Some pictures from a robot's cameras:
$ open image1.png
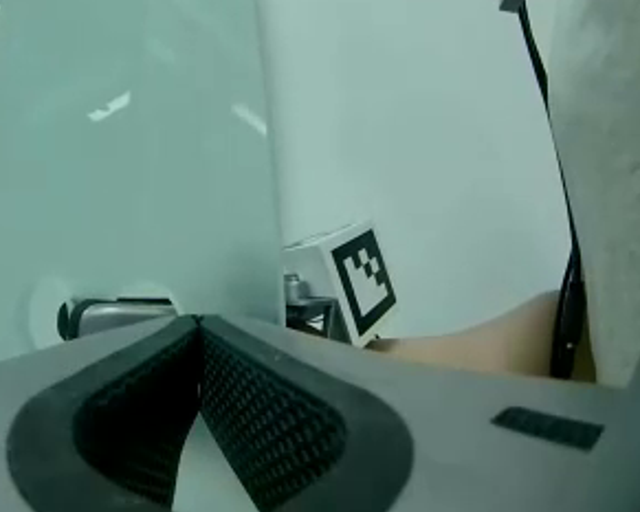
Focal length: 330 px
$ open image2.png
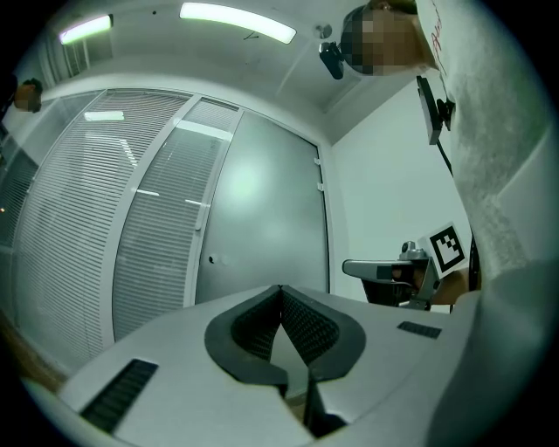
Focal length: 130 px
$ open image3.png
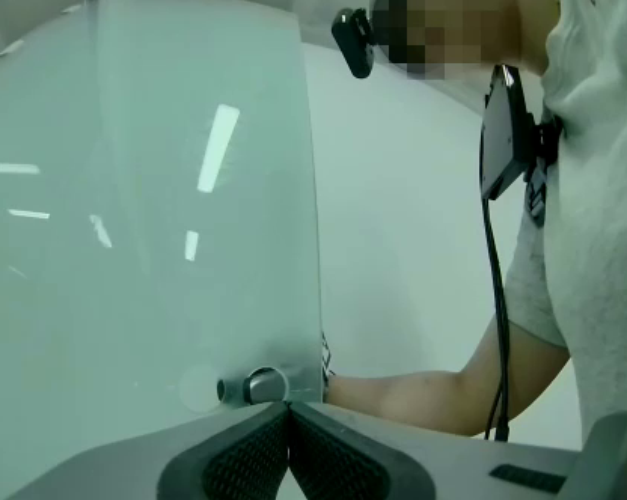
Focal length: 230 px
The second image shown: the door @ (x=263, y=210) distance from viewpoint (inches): 27.3
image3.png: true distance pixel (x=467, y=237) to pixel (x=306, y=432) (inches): 25.0
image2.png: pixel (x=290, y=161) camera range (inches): 35.6
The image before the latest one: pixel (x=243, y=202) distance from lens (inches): 25.9
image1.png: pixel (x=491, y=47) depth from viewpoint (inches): 21.2
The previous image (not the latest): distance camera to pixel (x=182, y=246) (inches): 18.1
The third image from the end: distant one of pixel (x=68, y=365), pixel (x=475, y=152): pixel (x=475, y=152)
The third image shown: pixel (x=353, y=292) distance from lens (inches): 16.2
